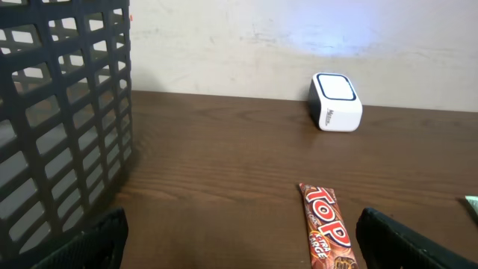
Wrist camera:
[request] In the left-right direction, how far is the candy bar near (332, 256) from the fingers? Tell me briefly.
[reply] Approximately 0.096 m right.
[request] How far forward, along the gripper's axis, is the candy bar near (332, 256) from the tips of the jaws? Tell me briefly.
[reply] About 0.099 m, forward only.
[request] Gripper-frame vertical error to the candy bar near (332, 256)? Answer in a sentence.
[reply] It's 0.151 m down.
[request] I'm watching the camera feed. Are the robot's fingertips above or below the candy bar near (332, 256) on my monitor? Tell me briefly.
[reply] In the frame, the robot's fingertips are above the candy bar near (332, 256).
